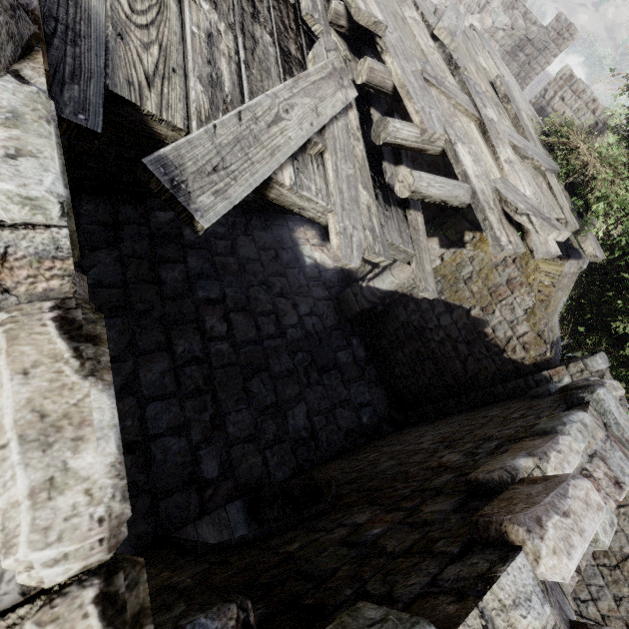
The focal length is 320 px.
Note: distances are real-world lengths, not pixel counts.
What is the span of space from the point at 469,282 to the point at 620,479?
6.60 meters

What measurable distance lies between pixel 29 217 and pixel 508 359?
955cm

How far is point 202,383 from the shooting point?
26.3 ft

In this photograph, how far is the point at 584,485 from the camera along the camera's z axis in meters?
1.82

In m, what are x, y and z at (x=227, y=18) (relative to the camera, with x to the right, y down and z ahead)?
(-0.87, -2.96, 3.21)

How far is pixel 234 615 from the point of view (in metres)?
1.03

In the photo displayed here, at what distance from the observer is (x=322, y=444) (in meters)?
8.89

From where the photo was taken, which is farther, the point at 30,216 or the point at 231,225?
the point at 231,225

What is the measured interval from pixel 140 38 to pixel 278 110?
1238mm

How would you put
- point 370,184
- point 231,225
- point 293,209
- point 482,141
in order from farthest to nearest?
point 231,225, point 482,141, point 370,184, point 293,209

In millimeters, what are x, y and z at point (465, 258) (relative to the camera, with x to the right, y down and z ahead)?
(4249, -1578, 8988)

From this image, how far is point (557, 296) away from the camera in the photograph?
777cm

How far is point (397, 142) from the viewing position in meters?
4.54

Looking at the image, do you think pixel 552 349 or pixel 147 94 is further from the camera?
pixel 552 349

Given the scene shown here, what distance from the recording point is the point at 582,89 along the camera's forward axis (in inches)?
533

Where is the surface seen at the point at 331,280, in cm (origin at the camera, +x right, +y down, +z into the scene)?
(68, -133, 1245)

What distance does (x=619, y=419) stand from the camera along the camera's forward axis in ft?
12.6

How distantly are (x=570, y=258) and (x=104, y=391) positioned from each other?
9162 mm

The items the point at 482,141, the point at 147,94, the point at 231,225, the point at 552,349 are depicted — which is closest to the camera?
the point at 147,94

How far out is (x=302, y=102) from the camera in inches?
139

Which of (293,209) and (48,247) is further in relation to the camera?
(293,209)

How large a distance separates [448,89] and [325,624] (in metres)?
7.06

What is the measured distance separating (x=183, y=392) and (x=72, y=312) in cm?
748
